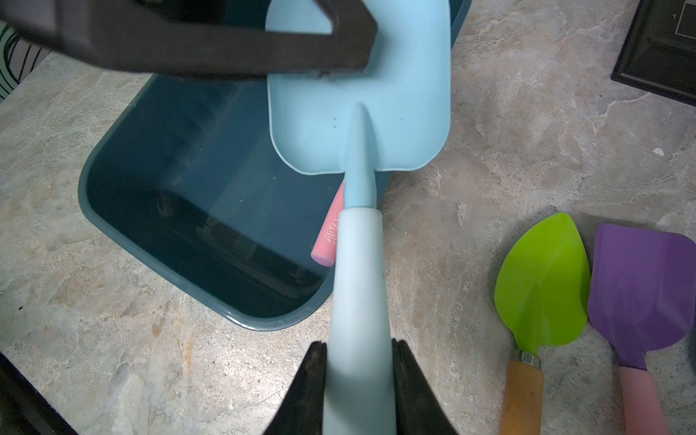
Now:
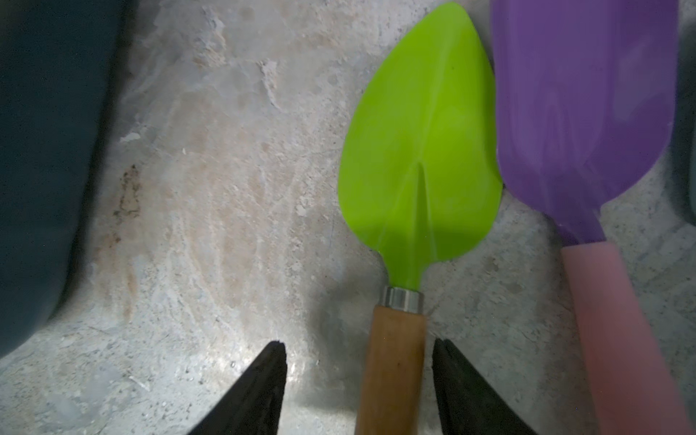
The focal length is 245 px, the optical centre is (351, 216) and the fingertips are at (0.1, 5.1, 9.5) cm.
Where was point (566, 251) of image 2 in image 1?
[621, 369]
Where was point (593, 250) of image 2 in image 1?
[638, 373]
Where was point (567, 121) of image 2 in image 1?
[630, 297]
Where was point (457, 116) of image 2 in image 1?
[566, 272]
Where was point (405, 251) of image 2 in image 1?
[528, 334]
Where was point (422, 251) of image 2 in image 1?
[540, 335]
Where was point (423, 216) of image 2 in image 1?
[540, 319]
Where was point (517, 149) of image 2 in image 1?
[599, 303]
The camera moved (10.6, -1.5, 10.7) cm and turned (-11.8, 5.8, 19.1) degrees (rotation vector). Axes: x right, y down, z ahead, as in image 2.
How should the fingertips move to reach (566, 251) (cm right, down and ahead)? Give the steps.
In image 1: (621, 369)
Lens distortion: small, but non-square pixels can throw off triangulation
Depth by eye: about 9.9 cm
Right of the camera = (x - centre x) * depth / focal length = (566 - 351) * 9.9 / 245 = 8.7 cm
Down from the camera = (y - centre y) * depth / focal length = (251 - 216) * 9.9 / 245 = 1.4 cm
From the fingertips = (right, down, depth) - fingertips = (8.7, 1.4, 9.9) - (0.1, 5.1, 9.5) = (8.6, -3.7, 0.4) cm
Would the fingertips close on that exact spot? no
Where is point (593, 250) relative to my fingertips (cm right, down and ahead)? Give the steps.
In image 1: (638, 373)
Lens distortion: small, but non-square pixels can throw off triangulation
Depth by eye: about 9.2 cm
Right of the camera = (x - centre x) * depth / focal length = (593 - 351) * 9.2 / 245 = 9.1 cm
Down from the camera = (y - centre y) * depth / focal length = (250 - 216) * 9.2 / 245 = 1.3 cm
From the fingertips = (right, down, depth) - fingertips = (9.1, 1.3, 9.2) - (0.1, 5.1, 9.5) = (9.0, -3.8, -0.3) cm
Would the fingertips close on that exact spot? no
